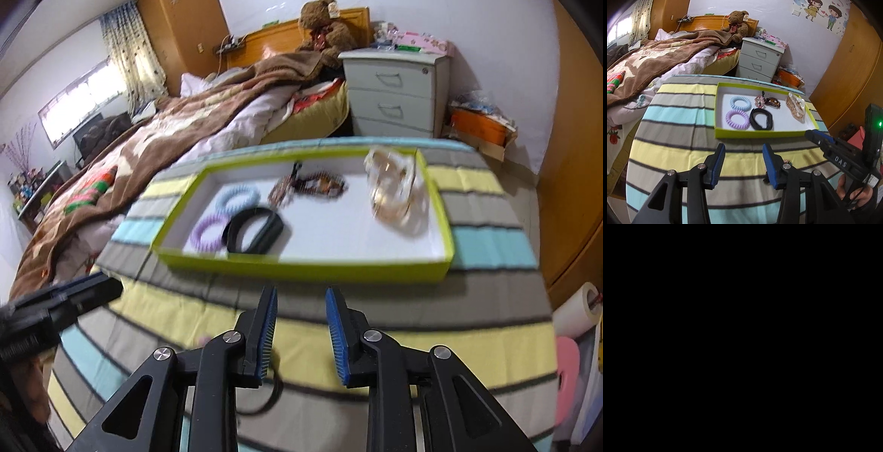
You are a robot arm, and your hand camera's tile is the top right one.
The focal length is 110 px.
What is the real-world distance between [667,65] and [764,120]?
0.593 metres

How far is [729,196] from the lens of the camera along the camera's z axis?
0.137 m

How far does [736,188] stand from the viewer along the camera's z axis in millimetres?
148

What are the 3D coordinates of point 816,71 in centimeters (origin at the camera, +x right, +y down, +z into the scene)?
(97.1, -62.7, 107.3)

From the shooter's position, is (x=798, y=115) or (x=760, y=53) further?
(x=760, y=53)

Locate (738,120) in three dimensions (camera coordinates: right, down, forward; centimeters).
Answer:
(-1.1, 0.4, 23.8)

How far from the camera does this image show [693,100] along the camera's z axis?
247 mm

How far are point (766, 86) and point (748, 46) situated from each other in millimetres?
715

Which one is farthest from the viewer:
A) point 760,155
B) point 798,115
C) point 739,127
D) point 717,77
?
point 717,77

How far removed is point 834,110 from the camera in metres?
0.645

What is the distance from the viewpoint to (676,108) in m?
0.219

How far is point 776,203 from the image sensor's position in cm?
13.9

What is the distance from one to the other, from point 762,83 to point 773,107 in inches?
5.04

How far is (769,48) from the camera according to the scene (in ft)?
2.544

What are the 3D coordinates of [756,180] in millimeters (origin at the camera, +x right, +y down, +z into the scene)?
(22, 109, 164)

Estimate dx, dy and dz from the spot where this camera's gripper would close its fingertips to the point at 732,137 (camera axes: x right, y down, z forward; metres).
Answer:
(-0.022, 0.002, 0.071)

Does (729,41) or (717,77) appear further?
(729,41)

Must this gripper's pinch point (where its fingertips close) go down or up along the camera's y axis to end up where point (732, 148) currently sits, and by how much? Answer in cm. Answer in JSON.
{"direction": "down", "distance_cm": 2.2}

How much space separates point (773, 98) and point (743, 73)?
853 mm

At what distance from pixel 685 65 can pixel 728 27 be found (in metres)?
0.845

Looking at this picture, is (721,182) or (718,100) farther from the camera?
(718,100)

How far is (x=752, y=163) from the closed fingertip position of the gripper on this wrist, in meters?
0.075

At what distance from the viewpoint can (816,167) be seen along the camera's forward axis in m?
0.203

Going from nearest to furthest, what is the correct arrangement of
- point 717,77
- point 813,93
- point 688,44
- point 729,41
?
point 717,77, point 688,44, point 729,41, point 813,93

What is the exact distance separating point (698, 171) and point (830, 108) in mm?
1038

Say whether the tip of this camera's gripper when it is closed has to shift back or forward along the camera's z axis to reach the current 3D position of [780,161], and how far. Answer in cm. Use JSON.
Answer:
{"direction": "back", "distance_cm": 4.3}

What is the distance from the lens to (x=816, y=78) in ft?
3.708
